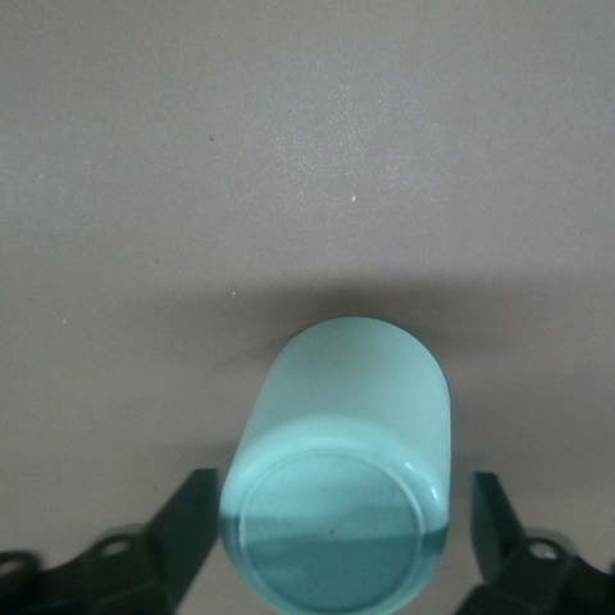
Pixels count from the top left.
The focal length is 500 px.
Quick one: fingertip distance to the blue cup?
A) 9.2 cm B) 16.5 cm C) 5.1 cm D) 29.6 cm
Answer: C
